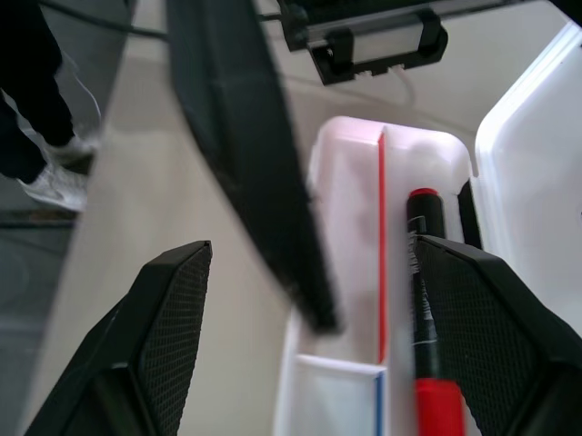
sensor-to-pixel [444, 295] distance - 0.084 metres
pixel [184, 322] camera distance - 0.075 metres
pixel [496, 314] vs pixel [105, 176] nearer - pixel [496, 314]
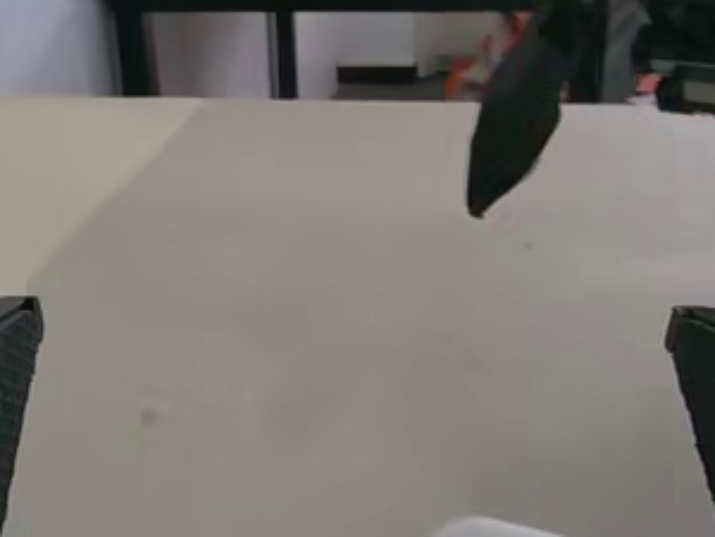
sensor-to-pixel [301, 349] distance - 0.389 metres
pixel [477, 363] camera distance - 0.377 metres
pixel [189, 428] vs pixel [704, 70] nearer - pixel [704, 70]
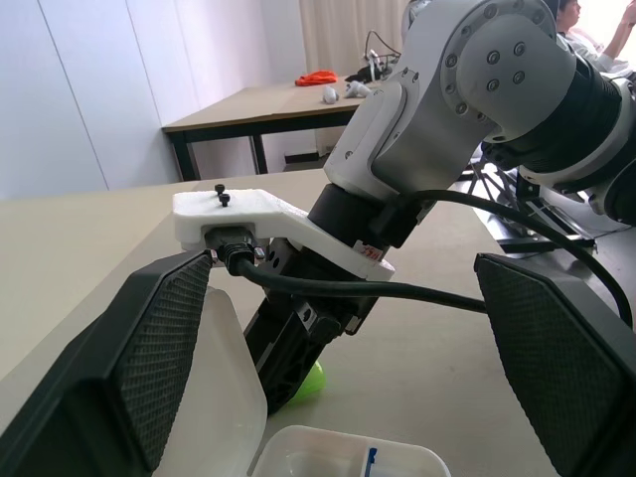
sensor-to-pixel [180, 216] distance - 0.159 metres
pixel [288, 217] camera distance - 0.173 metres
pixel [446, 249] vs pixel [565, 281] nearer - pixel [565, 281]
